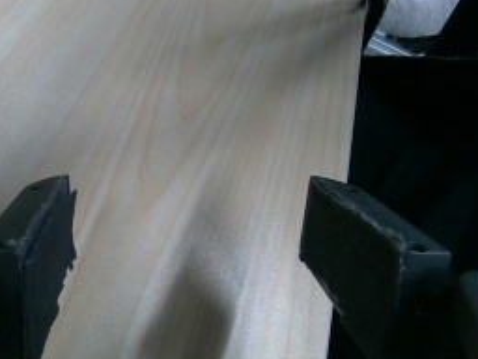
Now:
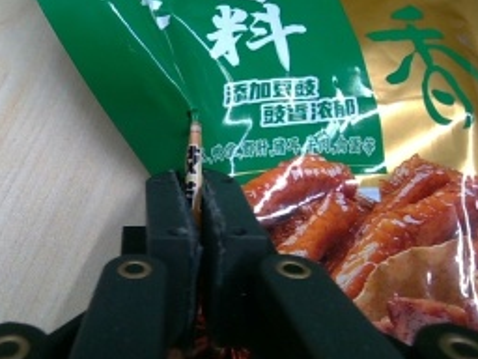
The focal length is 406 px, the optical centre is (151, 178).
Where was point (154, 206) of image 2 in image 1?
on the gripper
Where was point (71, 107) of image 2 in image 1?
out of view
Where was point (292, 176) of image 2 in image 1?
out of view
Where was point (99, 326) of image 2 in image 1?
on the gripper
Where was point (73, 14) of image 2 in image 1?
out of view
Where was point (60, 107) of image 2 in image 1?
out of view
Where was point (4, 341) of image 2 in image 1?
on the gripper
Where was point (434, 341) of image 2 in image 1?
on the gripper
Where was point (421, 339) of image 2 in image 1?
on the gripper
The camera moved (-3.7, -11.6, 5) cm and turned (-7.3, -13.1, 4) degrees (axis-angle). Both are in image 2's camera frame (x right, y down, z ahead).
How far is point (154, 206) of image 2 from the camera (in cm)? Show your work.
Match in image 1: it moves with the camera, so can't triangulate
Depth by eye ≈ 8.3 cm
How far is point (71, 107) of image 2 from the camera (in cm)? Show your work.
Match in image 1: out of view, so can't triangulate
Depth by eye ≈ 12.6 cm
